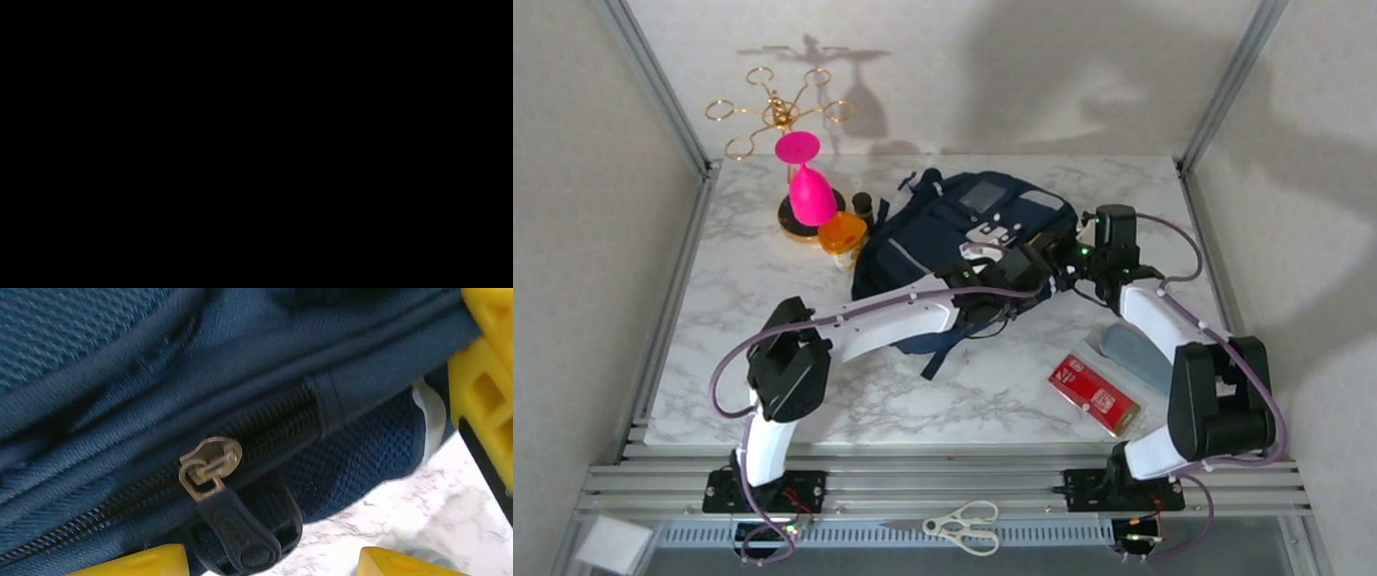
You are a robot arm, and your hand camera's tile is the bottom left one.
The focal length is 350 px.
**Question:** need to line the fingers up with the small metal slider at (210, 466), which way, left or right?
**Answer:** left

